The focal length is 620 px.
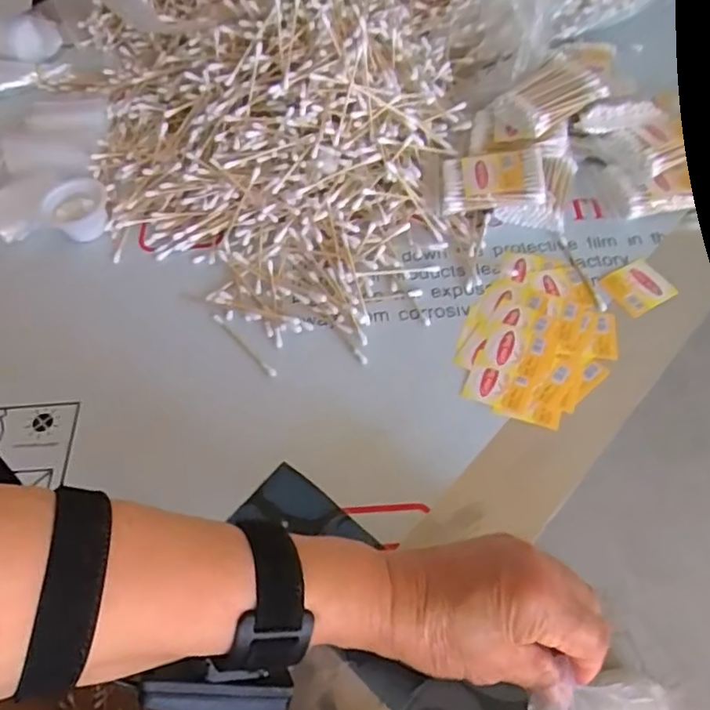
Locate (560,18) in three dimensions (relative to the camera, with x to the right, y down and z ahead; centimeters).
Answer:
(18.9, -30.9, 56.9)

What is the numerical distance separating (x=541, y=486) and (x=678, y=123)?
309mm

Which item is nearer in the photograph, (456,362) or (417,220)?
(456,362)

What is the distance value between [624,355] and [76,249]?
0.428 metres

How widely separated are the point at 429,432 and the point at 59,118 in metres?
0.459

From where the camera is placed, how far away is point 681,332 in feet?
1.408

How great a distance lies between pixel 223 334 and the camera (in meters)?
0.454

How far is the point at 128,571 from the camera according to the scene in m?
0.234

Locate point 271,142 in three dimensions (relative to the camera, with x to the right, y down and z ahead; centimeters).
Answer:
(-6.5, -16.5, 47.9)

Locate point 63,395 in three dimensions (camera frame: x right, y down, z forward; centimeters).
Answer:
(-20.5, 2.8, 43.4)

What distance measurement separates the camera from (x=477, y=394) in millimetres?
414

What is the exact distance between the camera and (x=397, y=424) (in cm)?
40.7

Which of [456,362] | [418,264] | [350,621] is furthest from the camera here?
[418,264]

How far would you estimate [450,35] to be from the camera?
1.863 feet

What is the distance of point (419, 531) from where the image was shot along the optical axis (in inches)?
14.52

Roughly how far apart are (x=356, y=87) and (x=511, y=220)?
0.514 feet

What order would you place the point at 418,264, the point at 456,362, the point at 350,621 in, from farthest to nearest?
the point at 418,264, the point at 456,362, the point at 350,621

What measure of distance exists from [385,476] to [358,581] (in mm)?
105

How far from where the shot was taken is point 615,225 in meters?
0.481

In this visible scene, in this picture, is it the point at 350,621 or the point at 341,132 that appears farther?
the point at 341,132

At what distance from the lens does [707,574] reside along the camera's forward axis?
782 millimetres

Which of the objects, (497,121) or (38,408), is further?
(497,121)

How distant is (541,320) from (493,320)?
33 millimetres
